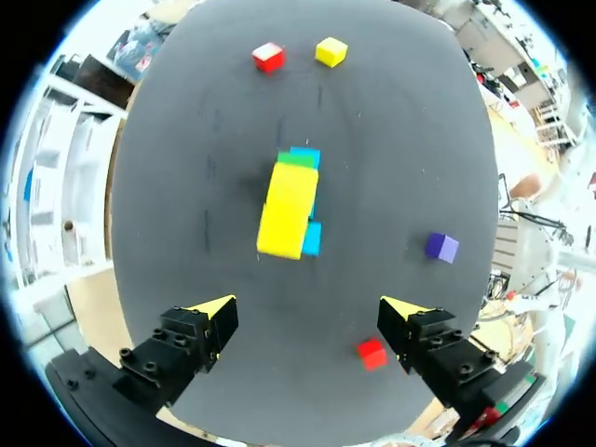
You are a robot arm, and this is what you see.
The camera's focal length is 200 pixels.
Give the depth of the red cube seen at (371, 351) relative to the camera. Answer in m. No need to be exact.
0.21
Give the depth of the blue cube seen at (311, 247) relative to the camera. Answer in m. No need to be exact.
0.19
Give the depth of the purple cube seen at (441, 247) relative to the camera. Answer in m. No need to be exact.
0.19
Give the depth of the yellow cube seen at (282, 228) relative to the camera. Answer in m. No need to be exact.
0.13
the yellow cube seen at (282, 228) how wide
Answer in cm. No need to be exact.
3
